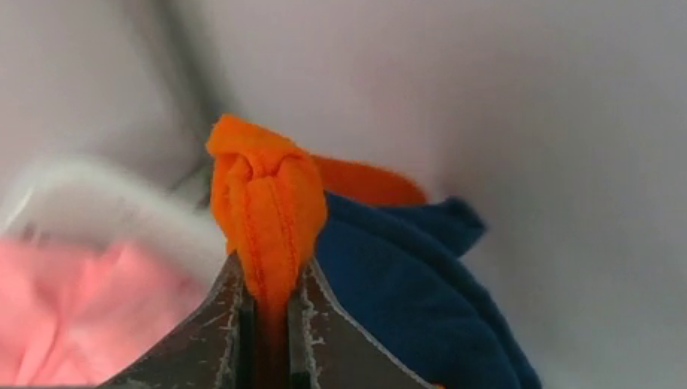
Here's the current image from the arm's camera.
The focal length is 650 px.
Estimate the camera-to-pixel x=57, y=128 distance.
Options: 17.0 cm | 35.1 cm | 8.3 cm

35.1 cm

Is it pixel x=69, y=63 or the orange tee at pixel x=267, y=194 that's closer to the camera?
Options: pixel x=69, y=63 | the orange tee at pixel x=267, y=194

the orange tee at pixel x=267, y=194

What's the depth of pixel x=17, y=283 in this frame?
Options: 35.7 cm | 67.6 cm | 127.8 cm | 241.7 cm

35.7 cm

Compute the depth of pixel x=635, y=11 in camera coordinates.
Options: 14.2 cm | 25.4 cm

14.2 cm

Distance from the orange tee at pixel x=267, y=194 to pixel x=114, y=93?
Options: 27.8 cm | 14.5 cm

27.8 cm

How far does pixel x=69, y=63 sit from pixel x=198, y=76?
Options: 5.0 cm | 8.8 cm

8.8 cm

